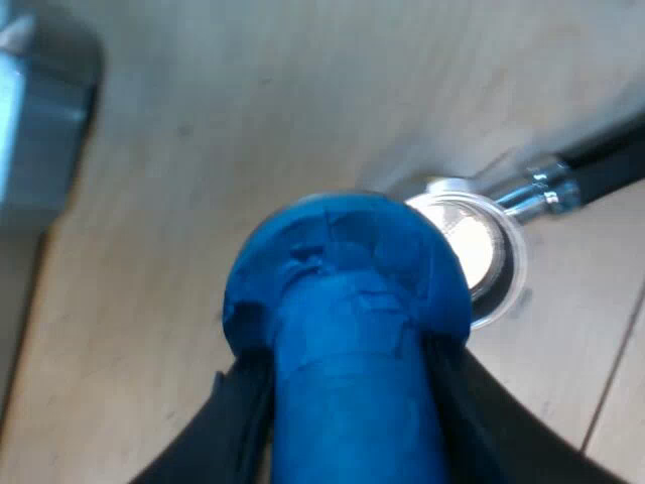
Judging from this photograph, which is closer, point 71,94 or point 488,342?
point 71,94

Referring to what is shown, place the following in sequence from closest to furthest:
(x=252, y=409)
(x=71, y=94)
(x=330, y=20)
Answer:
(x=252, y=409)
(x=71, y=94)
(x=330, y=20)

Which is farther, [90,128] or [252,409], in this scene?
[90,128]

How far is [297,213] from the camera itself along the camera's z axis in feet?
0.377

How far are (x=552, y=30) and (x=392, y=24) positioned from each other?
0.221 ft

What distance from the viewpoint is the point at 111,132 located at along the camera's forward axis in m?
0.266

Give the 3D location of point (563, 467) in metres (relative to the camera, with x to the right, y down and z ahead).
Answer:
(0.028, 0.026, 0.075)

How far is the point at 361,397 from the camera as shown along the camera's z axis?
0.294ft

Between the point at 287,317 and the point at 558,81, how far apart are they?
20.4 cm

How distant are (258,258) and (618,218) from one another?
8.11 inches

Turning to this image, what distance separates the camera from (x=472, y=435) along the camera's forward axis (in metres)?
0.086

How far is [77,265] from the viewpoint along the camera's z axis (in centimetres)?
27.2

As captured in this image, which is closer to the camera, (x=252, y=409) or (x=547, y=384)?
(x=252, y=409)

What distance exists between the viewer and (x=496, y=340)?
27.5 centimetres

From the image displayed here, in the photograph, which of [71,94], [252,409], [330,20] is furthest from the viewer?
[330,20]

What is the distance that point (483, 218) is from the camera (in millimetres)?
237

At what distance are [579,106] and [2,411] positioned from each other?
289 mm

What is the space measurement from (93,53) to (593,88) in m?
0.212

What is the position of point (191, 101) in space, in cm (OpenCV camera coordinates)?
(-6.0, -6.7, 26.4)

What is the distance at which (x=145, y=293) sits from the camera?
0.897 ft

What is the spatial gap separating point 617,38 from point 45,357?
0.934 feet

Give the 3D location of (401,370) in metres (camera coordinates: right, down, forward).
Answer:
(0.011, 0.018, 0.096)

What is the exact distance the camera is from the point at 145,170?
0.268 meters
